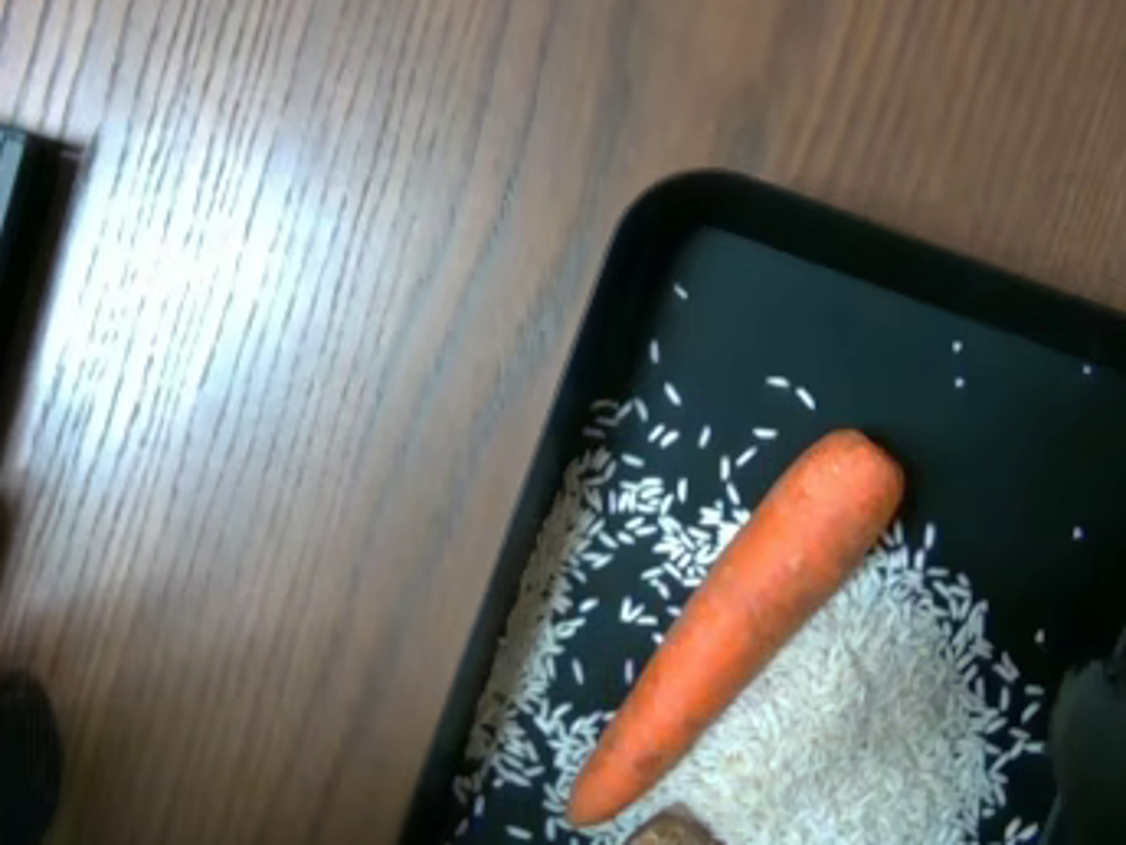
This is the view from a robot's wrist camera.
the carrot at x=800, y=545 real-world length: 136 mm.
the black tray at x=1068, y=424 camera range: 298 mm.
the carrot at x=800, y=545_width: 27 mm.
